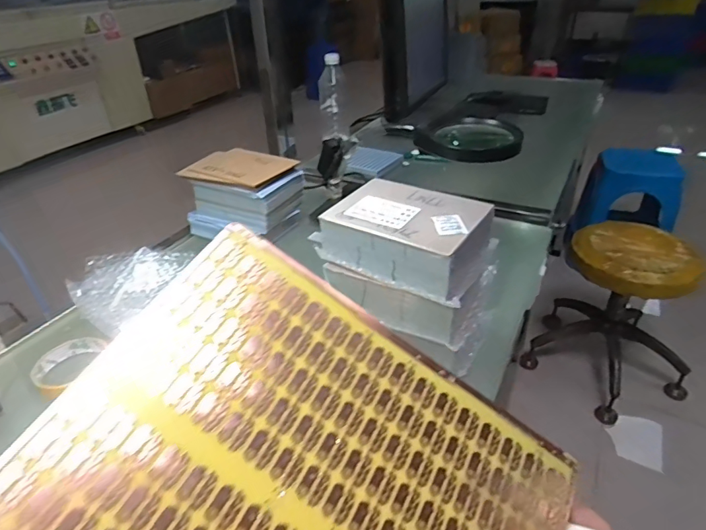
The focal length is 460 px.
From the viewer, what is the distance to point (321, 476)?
0.831ft

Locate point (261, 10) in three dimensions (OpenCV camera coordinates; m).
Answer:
(-0.168, -0.464, 0.843)

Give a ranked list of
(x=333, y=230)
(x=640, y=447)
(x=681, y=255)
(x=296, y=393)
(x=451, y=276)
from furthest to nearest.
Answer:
1. (x=640, y=447)
2. (x=681, y=255)
3. (x=333, y=230)
4. (x=451, y=276)
5. (x=296, y=393)

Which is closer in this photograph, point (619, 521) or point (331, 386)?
point (331, 386)

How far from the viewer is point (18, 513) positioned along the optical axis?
198mm

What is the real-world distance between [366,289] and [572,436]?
1257 millimetres

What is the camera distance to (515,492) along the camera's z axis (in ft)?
0.947

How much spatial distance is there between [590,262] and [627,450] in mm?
611

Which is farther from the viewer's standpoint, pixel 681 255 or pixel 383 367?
pixel 681 255

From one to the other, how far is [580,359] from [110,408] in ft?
4.795

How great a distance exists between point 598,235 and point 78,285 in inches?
48.25

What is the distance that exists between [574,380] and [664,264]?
0.465 m

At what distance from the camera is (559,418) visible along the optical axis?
1.450 metres

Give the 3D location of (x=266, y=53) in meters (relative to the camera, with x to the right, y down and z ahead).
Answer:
(-0.164, -0.398, 0.874)

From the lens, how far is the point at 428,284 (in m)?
0.458

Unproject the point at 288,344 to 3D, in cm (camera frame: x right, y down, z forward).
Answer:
(-4.0, 4.9, 28.2)

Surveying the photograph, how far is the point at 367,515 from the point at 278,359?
0.323 ft

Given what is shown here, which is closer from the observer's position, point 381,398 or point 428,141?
point 381,398

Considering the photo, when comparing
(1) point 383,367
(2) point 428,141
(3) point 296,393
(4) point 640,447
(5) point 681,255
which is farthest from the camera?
(4) point 640,447

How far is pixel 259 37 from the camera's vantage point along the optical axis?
2.837ft

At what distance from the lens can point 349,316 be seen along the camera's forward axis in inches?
12.04

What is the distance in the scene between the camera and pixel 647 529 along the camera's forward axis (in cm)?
137.8

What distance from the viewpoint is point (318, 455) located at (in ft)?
0.845
